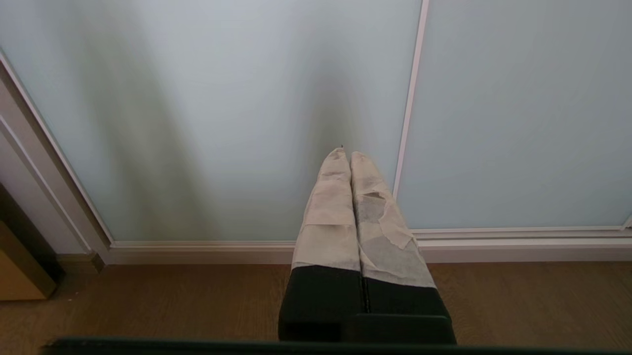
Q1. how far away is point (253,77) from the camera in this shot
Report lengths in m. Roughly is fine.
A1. about 0.65 m

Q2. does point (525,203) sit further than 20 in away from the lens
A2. yes

